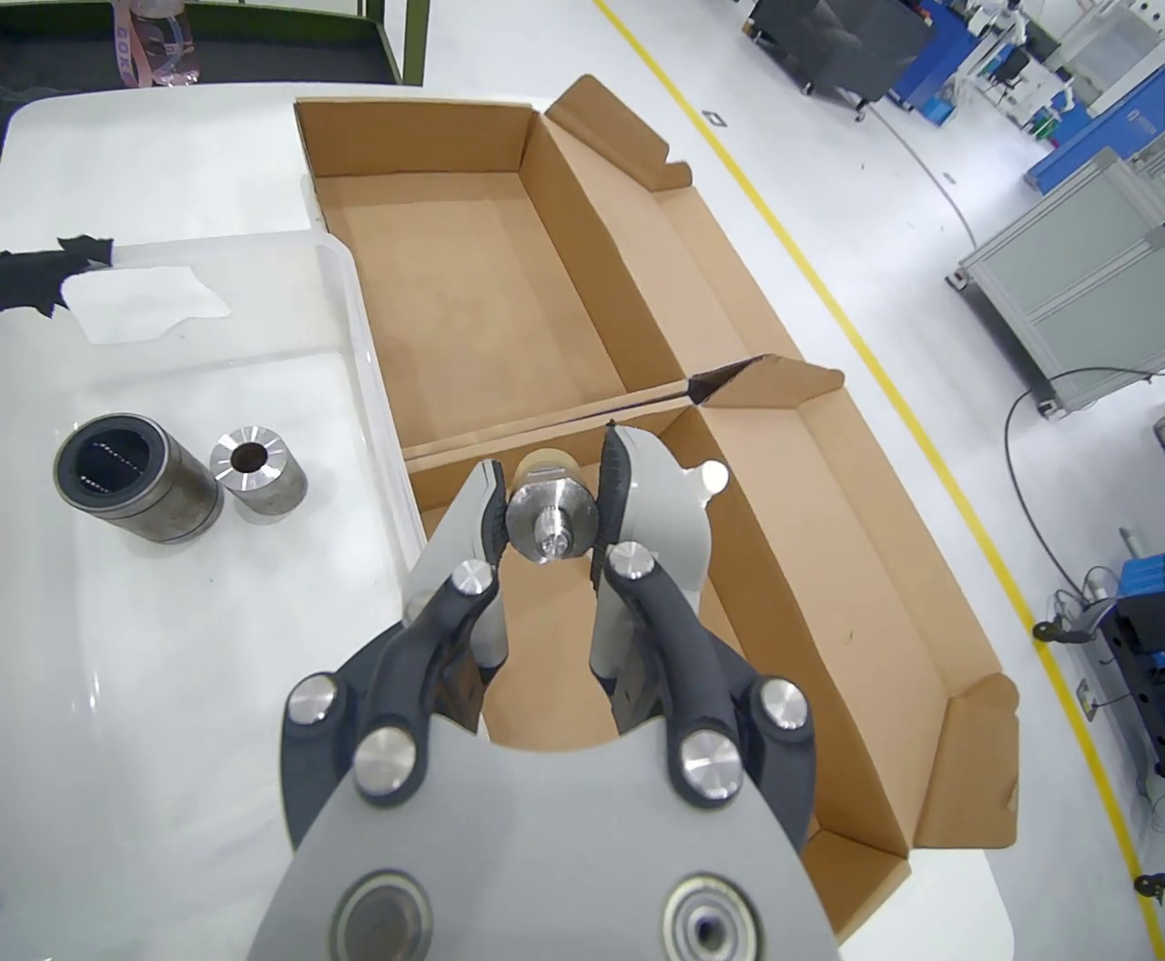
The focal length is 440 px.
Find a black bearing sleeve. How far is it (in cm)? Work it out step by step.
Pixel: (136, 490)
Edge pixels: (118, 527), (163, 427)
Apparent size = √((163 − 118)² + (527 − 427)²) = 110 px
Real size ≈ 5.4 cm
Depth = focal length × real size / apparent size = 440 × 5.4 / 110 = 21.6 cm
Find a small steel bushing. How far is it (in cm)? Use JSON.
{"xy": [256, 471], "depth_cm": 23.4}
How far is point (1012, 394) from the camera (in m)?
1.968
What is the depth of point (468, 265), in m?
0.392
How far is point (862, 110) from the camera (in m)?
2.892
